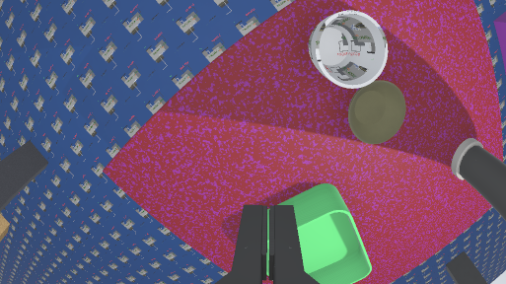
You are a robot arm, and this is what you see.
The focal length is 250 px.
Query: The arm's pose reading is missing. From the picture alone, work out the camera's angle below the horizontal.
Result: 67°
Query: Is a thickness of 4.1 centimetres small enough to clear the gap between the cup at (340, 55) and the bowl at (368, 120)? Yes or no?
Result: no
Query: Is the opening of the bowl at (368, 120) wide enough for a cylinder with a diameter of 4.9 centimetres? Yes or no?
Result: yes
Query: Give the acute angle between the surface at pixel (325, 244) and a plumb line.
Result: 90°
